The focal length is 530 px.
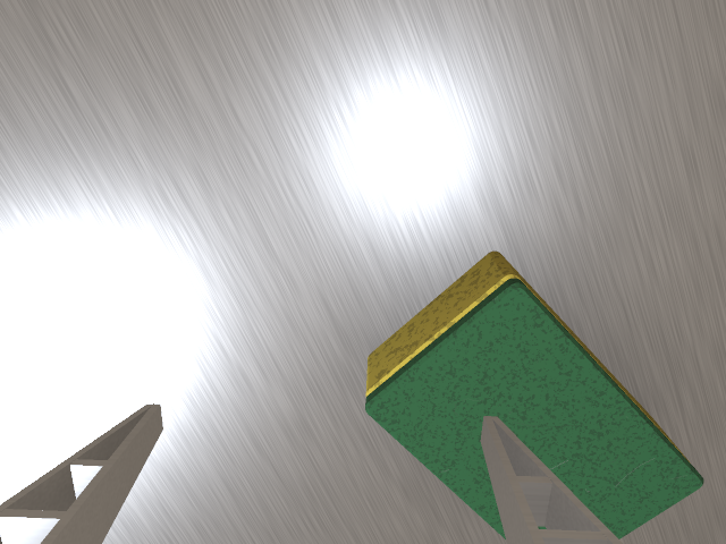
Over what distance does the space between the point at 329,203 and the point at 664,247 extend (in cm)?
10.8

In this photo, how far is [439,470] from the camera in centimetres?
16.1

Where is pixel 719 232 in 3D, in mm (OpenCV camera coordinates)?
(113, -12, 169)

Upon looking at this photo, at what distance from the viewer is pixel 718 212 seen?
6.56 inches

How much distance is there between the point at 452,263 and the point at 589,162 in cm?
5.2

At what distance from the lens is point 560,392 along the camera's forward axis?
0.495ft

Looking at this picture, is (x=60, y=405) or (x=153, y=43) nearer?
(x=153, y=43)

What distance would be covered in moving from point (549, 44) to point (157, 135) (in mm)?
120

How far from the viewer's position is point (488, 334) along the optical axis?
14.6 centimetres

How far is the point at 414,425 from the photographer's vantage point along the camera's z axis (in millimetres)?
156

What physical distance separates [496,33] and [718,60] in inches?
2.54

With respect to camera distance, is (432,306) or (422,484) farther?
(422,484)

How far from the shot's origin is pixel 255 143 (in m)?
0.164

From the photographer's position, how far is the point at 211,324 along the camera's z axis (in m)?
0.184

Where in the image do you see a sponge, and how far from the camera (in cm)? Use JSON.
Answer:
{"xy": [531, 391], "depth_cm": 15.1}

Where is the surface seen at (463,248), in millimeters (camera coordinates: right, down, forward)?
(33, -8, 173)

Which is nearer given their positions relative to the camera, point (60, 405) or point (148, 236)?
point (148, 236)

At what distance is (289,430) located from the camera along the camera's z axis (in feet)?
0.647
